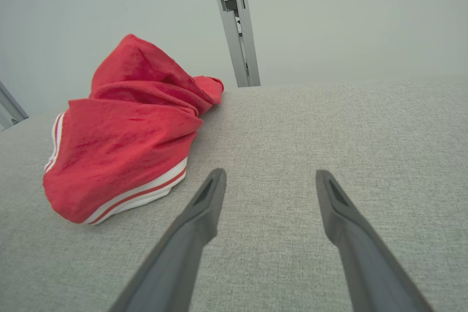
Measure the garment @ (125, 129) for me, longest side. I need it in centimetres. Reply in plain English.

Roughly 17.2 cm at its longest.

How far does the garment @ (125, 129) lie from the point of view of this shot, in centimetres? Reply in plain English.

About 19.9 cm.

